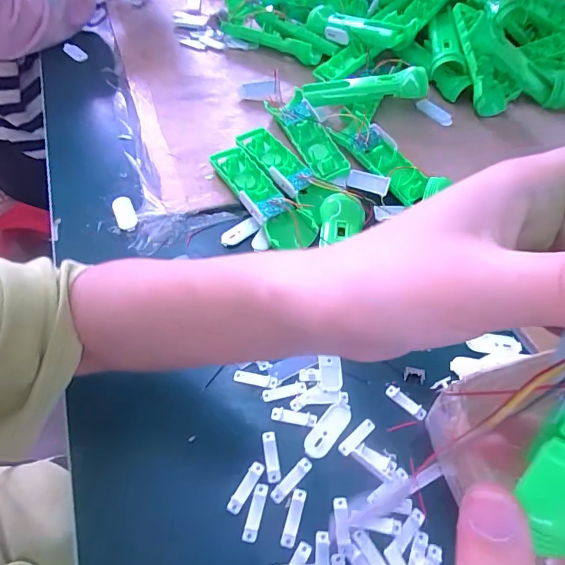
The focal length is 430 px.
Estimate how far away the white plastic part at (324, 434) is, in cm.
34.8
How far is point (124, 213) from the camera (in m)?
0.465
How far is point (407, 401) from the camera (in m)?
0.363
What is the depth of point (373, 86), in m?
0.564
